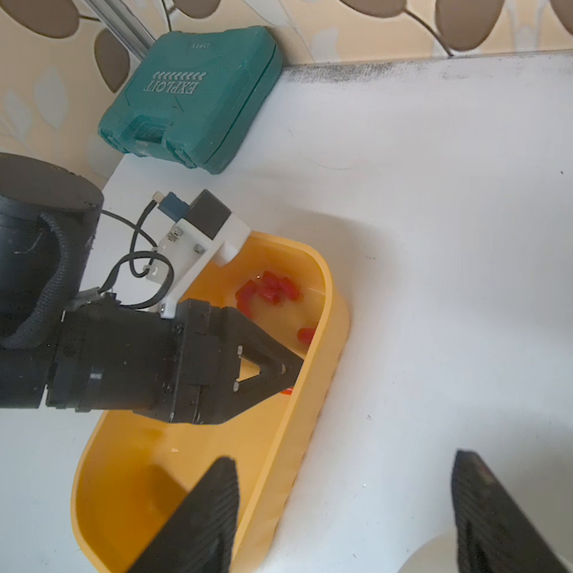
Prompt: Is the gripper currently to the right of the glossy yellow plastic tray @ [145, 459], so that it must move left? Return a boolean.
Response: True

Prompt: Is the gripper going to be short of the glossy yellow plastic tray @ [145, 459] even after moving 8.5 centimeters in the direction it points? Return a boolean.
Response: True

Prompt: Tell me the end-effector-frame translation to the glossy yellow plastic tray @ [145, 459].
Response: Left by 17.4 centimeters, down by 21.6 centimeters, forward by 17.0 centimeters

